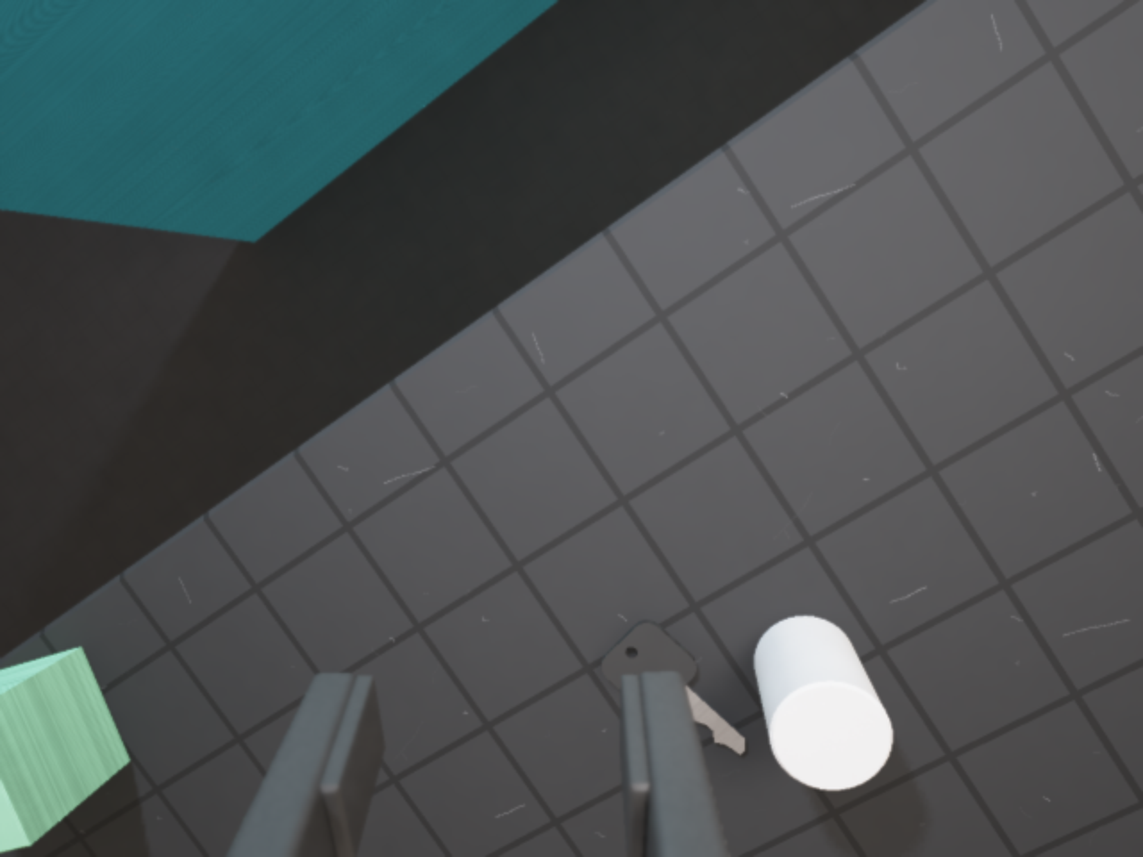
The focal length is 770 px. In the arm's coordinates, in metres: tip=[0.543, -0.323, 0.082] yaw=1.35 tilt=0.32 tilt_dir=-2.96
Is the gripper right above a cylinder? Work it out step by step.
Cylinder: pixel (820, 706)
Spot straight below the gripper: (604, 463)
Error right in the image ≈ 0.062 m
Error up in the image ≈ -0.055 m
Image right, in the arm's axes = (cos(yaw), sin(yaw)) = (cos(1.35), sin(1.35)) = (0.219, 0.976)
Image up, in the arm's axes = (-sin(yaw), cos(yaw)) = (-0.976, 0.219)
Move = error right × image right + error up × image up = 0.062 × (0.219, 0.976) + (-0.055) × (-0.976, 0.219) = (0.067, 0.048) m
Target = tip + move = (0.543, -0.323) + (0.067, 0.048) = (0.610, -0.275) m
Length of the move = √(0.067² + 0.048²) = 0.082 m
Lined up (within 0.02 m)? 0.082 ≥ 0.02, so no
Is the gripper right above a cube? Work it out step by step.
Cube: pixel (52, 743)
Spot straight below the gripper: (604, 463)
Error right in the image ≈ -0.186 m
Error up in the image ≈ -0.097 m
Image right, in the arm's axes = (cos(yaw), sin(yaw)) = (cos(1.35), sin(1.35)) = (0.219, 0.976)
Image up, in the arm's axes = (-sin(yaw), cos(yaw)) = (-0.976, 0.219)
Move = error right × image right + error up × image up = -0.186 × (0.219, 0.976) + (-0.097) × (-0.976, 0.219) = (0.054, -0.203) m
Target = tip + move = (0.543, -0.323) + (0.054, -0.203) = (0.597, -0.526) m
Length of the move = √(0.054² + (-0.203)²) = 0.210 m
Lined up (within 0.02 m)? 0.210 ≥ 0.02, so no
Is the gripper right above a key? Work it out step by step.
Key: pixel (667, 657)
Spot straight below the gripper: (604, 463)
Error right in the image ≈ 0.022 m
Error up in the image ≈ -0.064 m
Image right, in the arm's axes = (cos(yaw), sin(yaw)) = (cos(1.35), sin(1.35)) = (0.219, 0.976)
Image up, in the arm's axes = (-sin(yaw), cos(yaw)) = (-0.976, 0.219)
Move = error right × image right + error up × image up = 0.022 × (0.219, 0.976) + (-0.064) × (-0.976, 0.219) = (0.067, 0.007) m
Target = tip + move = (0.543, -0.323) + (0.067, 0.007) = (0.610, -0.316) m
Length of the move = √(0.067² + 0.007²) = 0.067 m
Lined up (within 0.02 m)? 0.067 ≥ 0.02, so no
